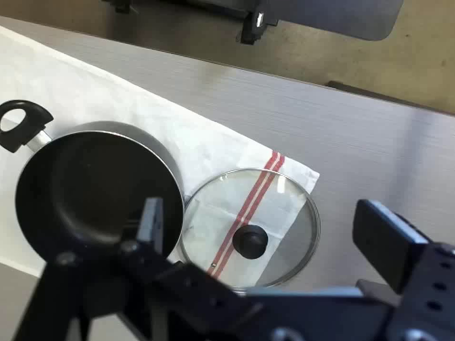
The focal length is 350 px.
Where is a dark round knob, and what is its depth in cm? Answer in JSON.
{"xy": [250, 238], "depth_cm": 58.7}
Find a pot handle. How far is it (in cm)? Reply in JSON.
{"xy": [15, 137], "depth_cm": 48.6}
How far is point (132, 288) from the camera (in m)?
0.110
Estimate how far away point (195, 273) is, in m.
0.096
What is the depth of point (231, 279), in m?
0.659
